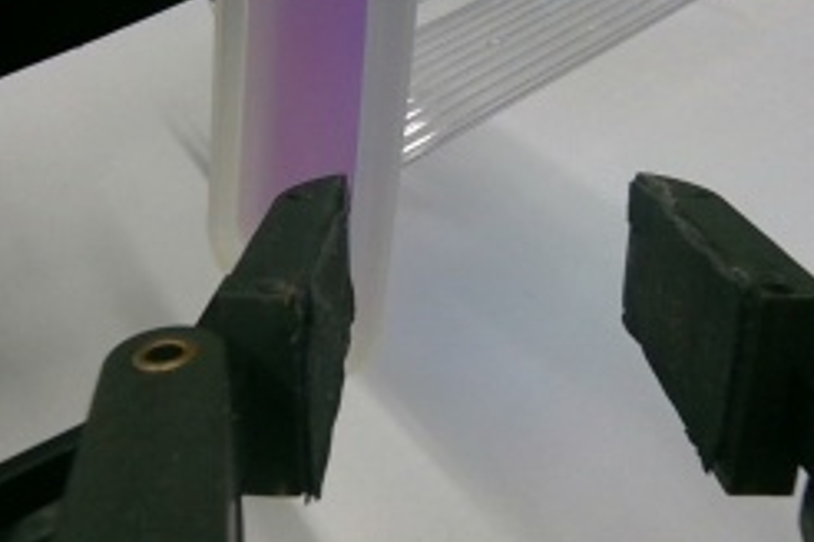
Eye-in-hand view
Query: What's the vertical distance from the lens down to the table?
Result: The lens's height over the table is 198 mm.
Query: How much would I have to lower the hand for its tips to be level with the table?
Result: The fingertips are 118 mm off the table.
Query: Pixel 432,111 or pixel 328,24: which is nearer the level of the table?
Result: Of pixel 432,111 and pixel 328,24, pixel 432,111 is lower.
